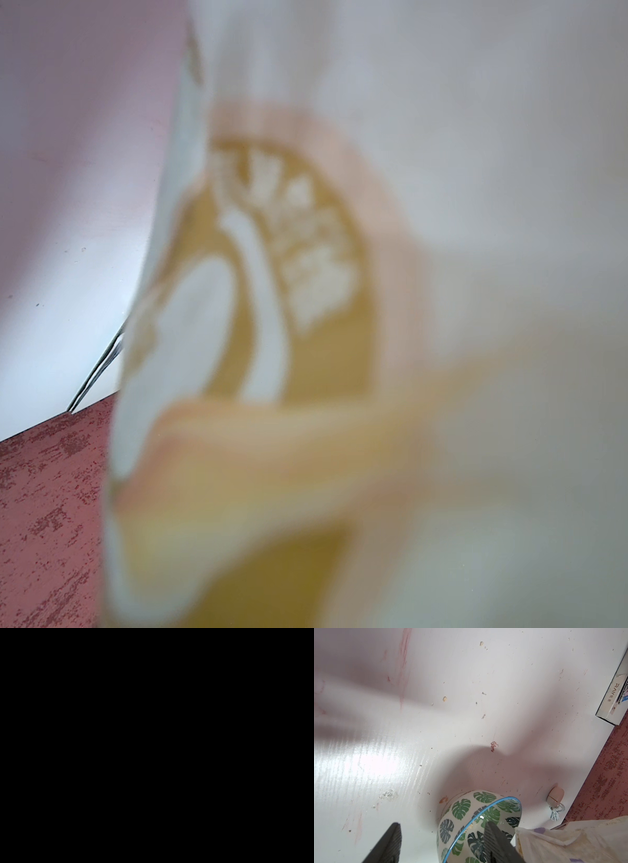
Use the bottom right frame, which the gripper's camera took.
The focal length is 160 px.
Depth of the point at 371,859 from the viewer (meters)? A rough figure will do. approx. 0.06 m
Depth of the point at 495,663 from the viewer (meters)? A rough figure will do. approx. 0.17 m
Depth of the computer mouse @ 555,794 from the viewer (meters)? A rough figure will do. approx. 0.44 m
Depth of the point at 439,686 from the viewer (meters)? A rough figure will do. approx. 0.14 m
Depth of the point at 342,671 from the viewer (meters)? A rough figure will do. approx. 0.09 m
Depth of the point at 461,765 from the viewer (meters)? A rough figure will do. approx. 0.20 m
